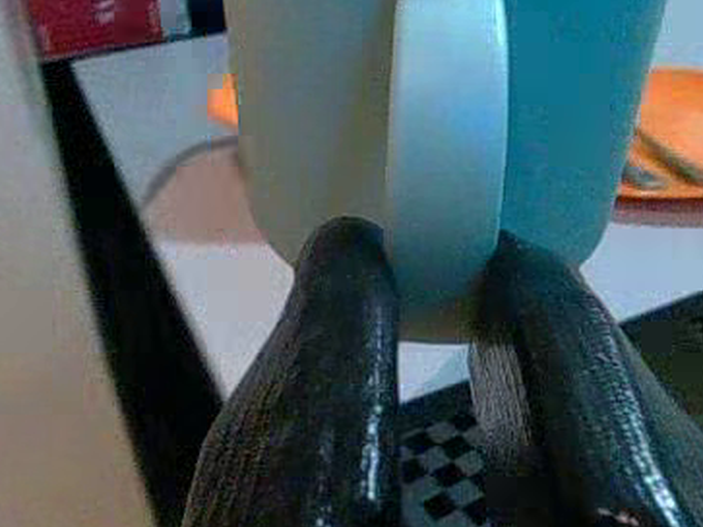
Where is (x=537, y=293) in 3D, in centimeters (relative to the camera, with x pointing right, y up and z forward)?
(1.8, -0.3, 7.7)

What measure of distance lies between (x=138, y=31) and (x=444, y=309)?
92.2 centimetres

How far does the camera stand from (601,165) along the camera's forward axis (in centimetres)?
12.9

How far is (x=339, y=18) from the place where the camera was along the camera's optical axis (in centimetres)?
10.4

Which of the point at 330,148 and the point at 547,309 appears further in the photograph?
the point at 330,148

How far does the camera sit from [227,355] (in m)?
0.357

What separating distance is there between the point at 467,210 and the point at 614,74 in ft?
0.154

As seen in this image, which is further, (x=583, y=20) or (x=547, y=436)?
(x=583, y=20)

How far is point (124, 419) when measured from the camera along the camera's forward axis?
49.6 cm

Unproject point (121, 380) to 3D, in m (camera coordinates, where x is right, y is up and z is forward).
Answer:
(-0.144, -0.073, 0.503)

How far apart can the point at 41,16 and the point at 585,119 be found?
0.899 metres

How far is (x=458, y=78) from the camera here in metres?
0.082

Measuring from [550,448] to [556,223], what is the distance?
7.4 centimetres

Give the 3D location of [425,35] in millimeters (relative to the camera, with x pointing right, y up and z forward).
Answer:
(8, 25, 84)

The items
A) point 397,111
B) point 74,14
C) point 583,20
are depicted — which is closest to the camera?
point 397,111

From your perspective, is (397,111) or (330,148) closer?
(397,111)

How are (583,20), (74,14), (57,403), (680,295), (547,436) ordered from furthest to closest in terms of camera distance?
(74,14) → (57,403) → (680,295) → (583,20) → (547,436)

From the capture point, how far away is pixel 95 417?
0.476 metres

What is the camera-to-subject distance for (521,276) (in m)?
0.081

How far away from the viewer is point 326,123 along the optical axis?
0.386 feet

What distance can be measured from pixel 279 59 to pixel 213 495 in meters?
0.073

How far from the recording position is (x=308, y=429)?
0.207 ft

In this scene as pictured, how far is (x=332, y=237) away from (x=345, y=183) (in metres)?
0.033
